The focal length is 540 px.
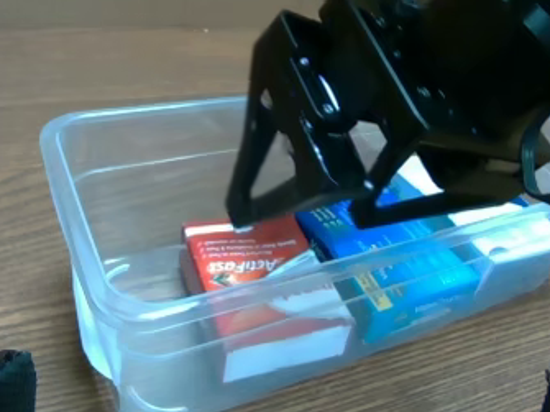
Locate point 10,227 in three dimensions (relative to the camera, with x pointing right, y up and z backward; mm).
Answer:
(-162, -13, -331)

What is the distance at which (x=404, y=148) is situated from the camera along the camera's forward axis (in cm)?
15.3

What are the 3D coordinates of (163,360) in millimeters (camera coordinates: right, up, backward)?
(-43, -59, -208)

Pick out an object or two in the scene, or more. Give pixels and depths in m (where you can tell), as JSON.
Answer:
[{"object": "red box", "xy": [245, 261], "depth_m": 0.290}, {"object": "blue box", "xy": [404, 273]}]

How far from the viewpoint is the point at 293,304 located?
0.224m

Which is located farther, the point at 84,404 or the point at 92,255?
the point at 84,404

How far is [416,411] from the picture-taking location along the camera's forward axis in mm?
278

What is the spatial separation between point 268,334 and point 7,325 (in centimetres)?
14.4

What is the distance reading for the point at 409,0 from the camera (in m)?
0.206

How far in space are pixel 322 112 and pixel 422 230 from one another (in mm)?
176

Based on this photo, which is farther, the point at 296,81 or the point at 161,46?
the point at 161,46

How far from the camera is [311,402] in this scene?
0.895ft

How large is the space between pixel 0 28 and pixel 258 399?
18.39 inches

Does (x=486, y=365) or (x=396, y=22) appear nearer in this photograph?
(x=396, y=22)

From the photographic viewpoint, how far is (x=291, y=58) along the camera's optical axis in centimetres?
17.2

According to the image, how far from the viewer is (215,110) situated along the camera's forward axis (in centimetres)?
29.2

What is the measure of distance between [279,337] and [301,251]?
0.251 feet

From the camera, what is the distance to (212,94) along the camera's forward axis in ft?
1.653
